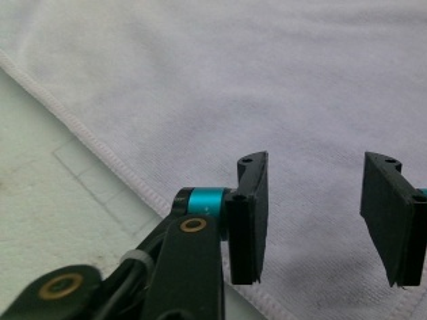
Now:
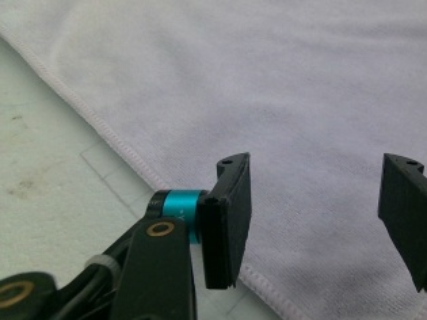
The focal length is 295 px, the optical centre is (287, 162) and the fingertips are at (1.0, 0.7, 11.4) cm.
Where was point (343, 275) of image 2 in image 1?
[323, 267]
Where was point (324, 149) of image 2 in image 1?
[304, 140]
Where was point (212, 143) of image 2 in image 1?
[188, 136]
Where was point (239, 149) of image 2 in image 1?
[217, 143]
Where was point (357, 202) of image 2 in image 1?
[337, 193]
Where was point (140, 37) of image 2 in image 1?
[114, 29]
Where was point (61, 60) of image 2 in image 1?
[29, 55]
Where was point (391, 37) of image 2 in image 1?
[373, 23]
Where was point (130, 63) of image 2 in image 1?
[104, 56]
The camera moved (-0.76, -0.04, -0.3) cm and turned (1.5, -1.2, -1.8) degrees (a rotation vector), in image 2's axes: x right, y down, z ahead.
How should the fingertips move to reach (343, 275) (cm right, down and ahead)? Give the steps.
In image 1: (323, 267)
Lens distortion: small
With the camera's turn undone = (323, 267) rotated by (-1.5, 1.2, 1.8) degrees = (326, 277)
Shift in x = 326 - 343 = -17 px
Pixels from centre = 326 - 287 = 39 px
Depth = (focal length * move right - pixels from centre * move ahead) / shift = (295 * (-0.76) - 39 * (-0.3)) / (-17) = (-224.2 - (-11.7)) / (-17) = -212.5 / (-17) = 12.5 cm
Right of the camera = (x - centre x) * depth / focal length = (343 - 287) * 12.5 / 295 = 2.4 cm
Down from the camera = (y - centre y) * depth / focal length = (275 - 162) * 12.5 / 295 = 4.8 cm
Offset = (right, down, depth) - fingertips = (2.4, 4.8, 12.5) - (1.0, 0.7, 11.4) = (1.4, 4.1, 1.1) cm
Would the fingertips close on that exact spot? no
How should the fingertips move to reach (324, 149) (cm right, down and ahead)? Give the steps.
In image 1: (304, 140)
Lens distortion: small
With the camera's turn undone = (304, 140) rotated by (-1.5, 1.2, 1.8) degrees = (311, 148)
Shift in x = 311 - 324 = -13 px
Pixels from centre = 311 - 287 = 24 px
Depth = (focal length * move right - pixels from centre * move ahead) / shift = (295 * (-0.76) - 24 * (-0.3)) / (-13) = (-224.2 - (-7.2)) / (-13) = -217 / (-13) = 16.7 cm
Right of the camera = (x - centre x) * depth / focal length = (324 - 287) * 16.7 / 295 = 2.1 cm
Down from the camera = (y - centre y) * depth / focal length = (149 - 162) * 16.7 / 295 = -0.7 cm
Offset = (right, down, depth) - fingertips = (2.1, -0.7, 16.7) - (1.0, 0.7, 11.4) = (1.1, -1.4, 5.3) cm
Would the fingertips close on that exact spot? no
